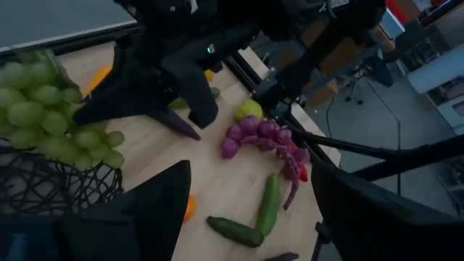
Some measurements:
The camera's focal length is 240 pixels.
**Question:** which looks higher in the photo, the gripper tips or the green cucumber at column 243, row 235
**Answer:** the gripper tips

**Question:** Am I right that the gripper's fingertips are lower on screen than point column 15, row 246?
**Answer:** no

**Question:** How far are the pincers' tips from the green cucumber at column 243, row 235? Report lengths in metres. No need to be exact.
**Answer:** 0.43 metres

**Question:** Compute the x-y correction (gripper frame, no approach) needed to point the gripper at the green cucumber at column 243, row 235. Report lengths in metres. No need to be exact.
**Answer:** right by 0.01 metres / down by 0.31 metres

